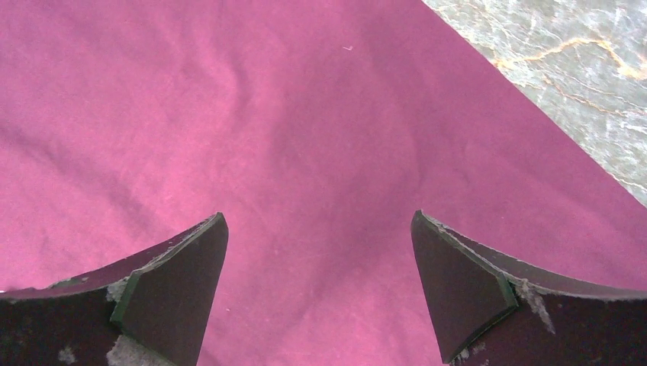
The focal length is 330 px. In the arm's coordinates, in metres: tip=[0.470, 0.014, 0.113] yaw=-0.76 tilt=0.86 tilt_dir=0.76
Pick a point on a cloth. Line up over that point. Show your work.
Cloth: pixel (315, 117)
Where the gripper would land: (312, 203)
Offset right in the image ≈ 0.002 m
Offset up in the image ≈ 0.064 m
Image right, in the arm's axes = (cos(yaw), sin(yaw)) = (cos(-0.76), sin(-0.76)) = (0.725, -0.689)
Image up, in the arm's axes = (-sin(yaw), cos(yaw)) = (0.689, 0.725)
Move = offset right × image right + offset up × image up = 0.002 × (0.725, -0.689) + 0.064 × (0.689, 0.725) = (0.046, 0.045) m
Goal = tip + move = (0.470, 0.014) + (0.046, 0.045) = (0.516, 0.059) m
Distance to move = √(0.046² + 0.045²) = 0.064 m
Lined up before the move (within 0.02 m)? 0.064 ≥ 0.02, so no
